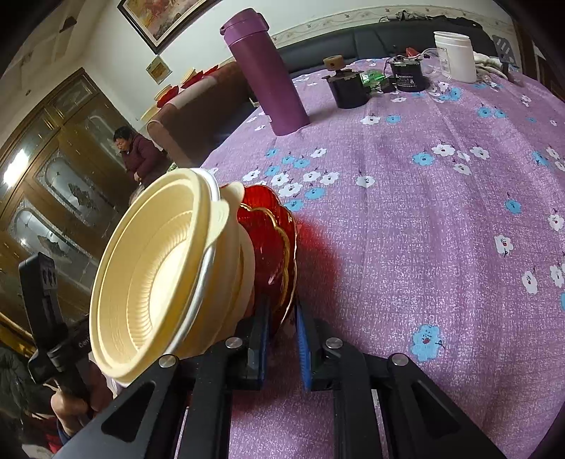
How much farther away does the spot at (x=383, y=225) sit than the spot at (x=305, y=349) in millimeters?
87 mm
What's the depth to the spot at (x=258, y=65) in millimeters?
234 mm
How far from the camera would you say the spot at (x=370, y=99) is in millimeters?
283 mm
Which of these is closer to the viewer: the spot at (x=392, y=361) or the spot at (x=448, y=329)?
the spot at (x=392, y=361)
What's the as-the-crow-flies distance from the spot at (x=258, y=65) to the spot at (x=305, y=349) in millimeters?
339 mm
Give me the depth of the spot at (x=235, y=376). I need it in millimeters.
63 mm
Estimate how far the spot at (x=448, y=329) lies from the spot at (x=370, y=99) in the physical scene. I need it in millimeters.
353 mm
